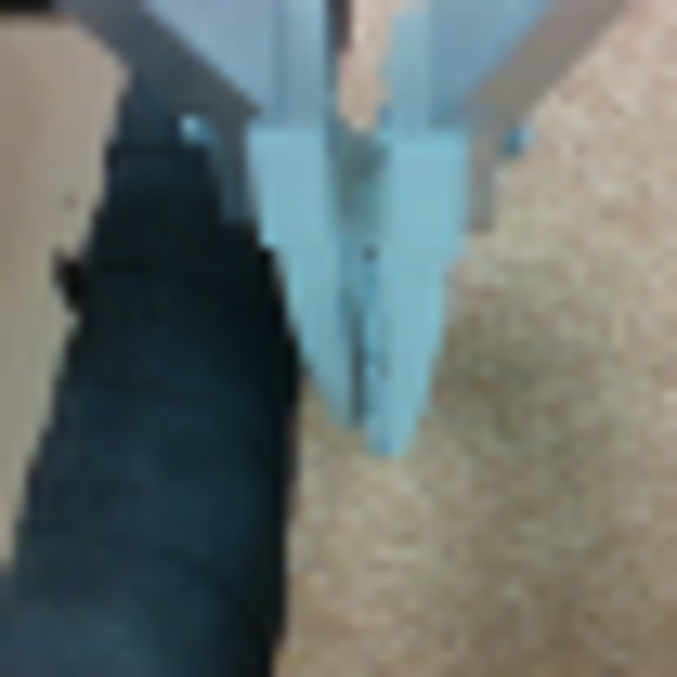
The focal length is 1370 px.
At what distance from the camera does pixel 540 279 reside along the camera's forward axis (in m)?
0.349

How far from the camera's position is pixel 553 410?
0.327 metres

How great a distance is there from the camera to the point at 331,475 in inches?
13.00

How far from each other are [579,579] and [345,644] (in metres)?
0.054

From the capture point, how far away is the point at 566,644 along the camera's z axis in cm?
29.4

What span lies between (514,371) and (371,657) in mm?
80

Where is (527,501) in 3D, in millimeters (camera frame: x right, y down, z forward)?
(44, 38, 316)

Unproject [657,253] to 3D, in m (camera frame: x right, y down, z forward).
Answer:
(0.081, -0.022, 0.346)

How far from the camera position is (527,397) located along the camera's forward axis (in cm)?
33.1

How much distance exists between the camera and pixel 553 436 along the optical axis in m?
0.323

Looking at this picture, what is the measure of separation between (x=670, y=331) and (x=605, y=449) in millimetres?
36

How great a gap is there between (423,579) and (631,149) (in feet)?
0.437

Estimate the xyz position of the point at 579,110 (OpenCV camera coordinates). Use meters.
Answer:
(0.066, -0.063, 0.376)

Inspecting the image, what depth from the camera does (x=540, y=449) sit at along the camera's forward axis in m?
0.322

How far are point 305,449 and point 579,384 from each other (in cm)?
6.9

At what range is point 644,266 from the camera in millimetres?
345

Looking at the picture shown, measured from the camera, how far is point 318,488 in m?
0.329
